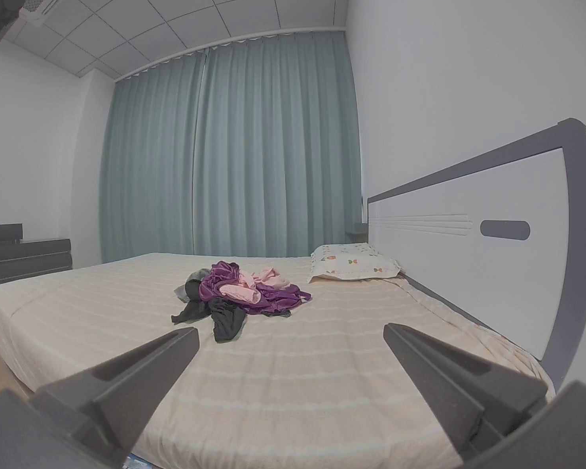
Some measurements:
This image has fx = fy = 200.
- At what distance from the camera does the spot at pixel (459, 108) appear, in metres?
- 0.448 m
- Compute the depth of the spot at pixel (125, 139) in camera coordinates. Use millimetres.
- 2044 mm
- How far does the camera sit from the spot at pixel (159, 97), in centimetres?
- 195.7 cm
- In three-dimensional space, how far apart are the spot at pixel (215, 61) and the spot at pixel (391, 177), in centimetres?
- 239.9 cm
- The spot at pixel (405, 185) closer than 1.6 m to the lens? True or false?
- True
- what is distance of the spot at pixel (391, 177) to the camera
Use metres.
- 1.081 m
